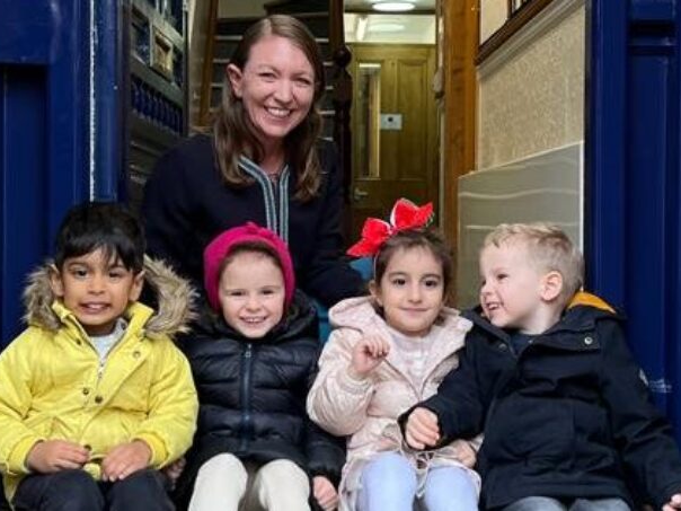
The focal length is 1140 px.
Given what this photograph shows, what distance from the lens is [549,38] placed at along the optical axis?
11.0 feet

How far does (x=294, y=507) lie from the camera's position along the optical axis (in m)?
2.13

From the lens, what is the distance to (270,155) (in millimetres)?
2690

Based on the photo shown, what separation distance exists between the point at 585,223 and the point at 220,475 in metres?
1.04

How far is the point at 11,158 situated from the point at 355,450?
0.98 m

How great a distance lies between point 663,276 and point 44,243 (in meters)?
1.39

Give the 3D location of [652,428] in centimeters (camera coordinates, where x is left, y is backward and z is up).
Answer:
(-62, -225, -34)

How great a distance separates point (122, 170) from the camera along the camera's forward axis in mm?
2596

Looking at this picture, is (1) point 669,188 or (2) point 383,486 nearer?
(2) point 383,486

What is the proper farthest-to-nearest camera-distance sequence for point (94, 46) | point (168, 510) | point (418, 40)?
point (418, 40)
point (94, 46)
point (168, 510)

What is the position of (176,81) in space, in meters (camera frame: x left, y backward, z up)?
(0.58, -4.04, 0.62)

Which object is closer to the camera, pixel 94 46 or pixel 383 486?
pixel 383 486

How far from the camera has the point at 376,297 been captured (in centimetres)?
244

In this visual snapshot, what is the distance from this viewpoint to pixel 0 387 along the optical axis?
7.17 ft

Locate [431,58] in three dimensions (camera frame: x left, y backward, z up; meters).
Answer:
(-0.87, -10.92, 1.90)

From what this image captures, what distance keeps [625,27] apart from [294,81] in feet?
2.44

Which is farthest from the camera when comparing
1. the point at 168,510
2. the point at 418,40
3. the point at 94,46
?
the point at 418,40

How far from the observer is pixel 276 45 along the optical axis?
258 cm

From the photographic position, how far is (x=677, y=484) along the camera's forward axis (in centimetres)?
212

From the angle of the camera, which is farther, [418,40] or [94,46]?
[418,40]

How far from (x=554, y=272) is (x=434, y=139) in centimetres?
829

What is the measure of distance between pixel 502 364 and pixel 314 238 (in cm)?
64

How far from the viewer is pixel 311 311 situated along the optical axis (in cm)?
249
